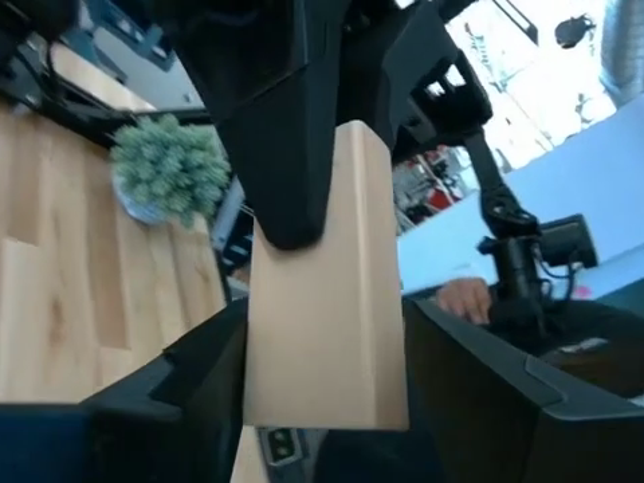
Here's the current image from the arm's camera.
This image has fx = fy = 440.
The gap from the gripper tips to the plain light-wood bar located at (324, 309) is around 0.024 m.
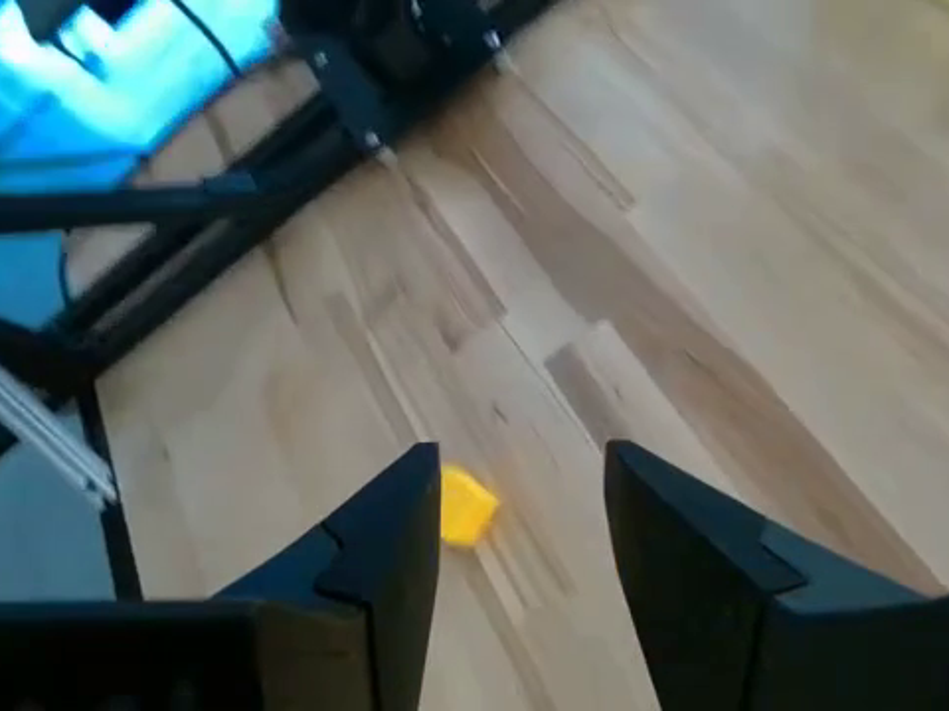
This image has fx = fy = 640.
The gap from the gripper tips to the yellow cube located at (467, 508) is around 0.236 m.
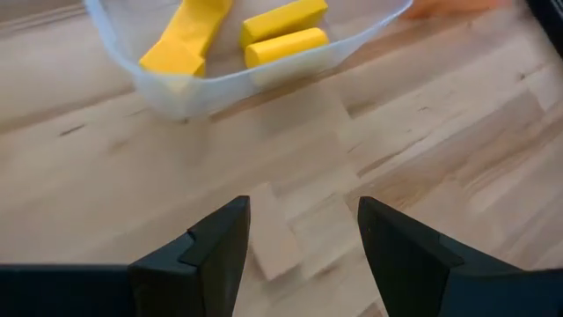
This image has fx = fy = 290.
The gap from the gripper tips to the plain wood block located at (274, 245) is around 0.108 m.
